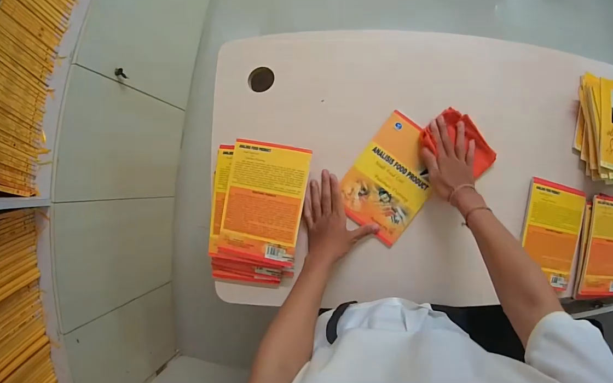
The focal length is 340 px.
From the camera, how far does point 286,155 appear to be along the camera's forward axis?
25.51 inches

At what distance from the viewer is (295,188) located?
648mm

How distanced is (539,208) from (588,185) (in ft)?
0.71

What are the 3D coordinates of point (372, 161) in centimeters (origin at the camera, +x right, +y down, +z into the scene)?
(13.3, -6.0, 66.6)

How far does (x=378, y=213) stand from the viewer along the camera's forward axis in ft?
2.18

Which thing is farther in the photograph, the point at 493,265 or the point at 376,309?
the point at 376,309

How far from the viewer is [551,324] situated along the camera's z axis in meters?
0.27

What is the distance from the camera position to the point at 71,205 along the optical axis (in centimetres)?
103.2

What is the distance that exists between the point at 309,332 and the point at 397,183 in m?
0.35

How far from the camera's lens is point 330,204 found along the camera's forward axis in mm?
664

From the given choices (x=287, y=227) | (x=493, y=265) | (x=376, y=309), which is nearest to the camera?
(x=493, y=265)

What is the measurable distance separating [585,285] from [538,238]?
20.1 centimetres

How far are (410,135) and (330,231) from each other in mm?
255

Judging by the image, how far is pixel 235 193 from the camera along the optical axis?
0.67 meters

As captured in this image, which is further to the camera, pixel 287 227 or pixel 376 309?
pixel 287 227

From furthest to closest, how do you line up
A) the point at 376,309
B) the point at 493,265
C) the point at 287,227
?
the point at 287,227 > the point at 376,309 > the point at 493,265

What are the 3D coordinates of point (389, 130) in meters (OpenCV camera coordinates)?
(0.166, -0.125, 0.661)

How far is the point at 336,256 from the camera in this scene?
596mm

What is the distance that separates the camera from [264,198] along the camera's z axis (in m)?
0.66

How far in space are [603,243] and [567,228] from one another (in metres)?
0.11

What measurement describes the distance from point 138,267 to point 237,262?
0.95 m

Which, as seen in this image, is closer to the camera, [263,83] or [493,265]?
[493,265]

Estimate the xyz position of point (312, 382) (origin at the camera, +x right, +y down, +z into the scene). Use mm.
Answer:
(3, 200, 310)
